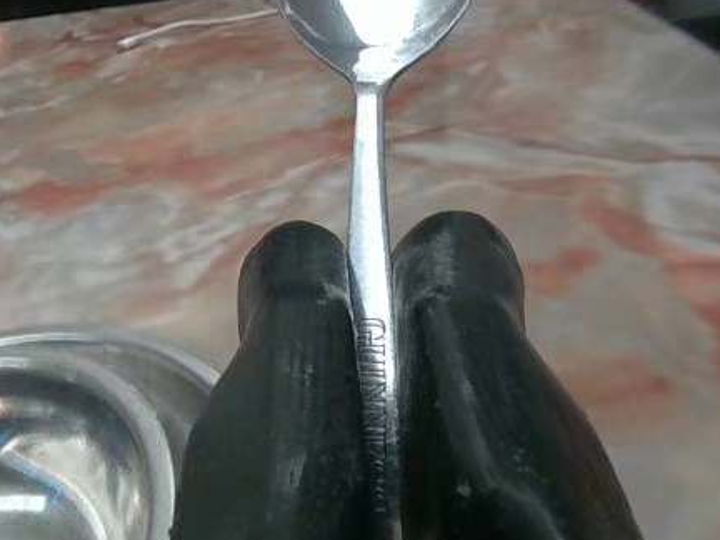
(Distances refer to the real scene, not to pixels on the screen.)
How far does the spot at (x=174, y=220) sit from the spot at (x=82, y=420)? About 7.4 in.
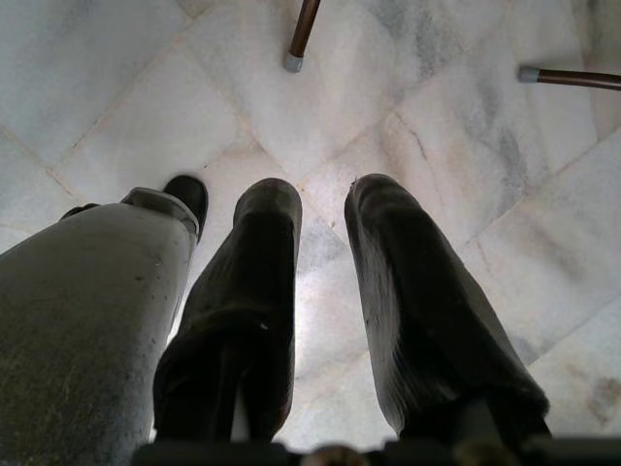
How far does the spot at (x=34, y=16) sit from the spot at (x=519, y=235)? About 33.9 in.
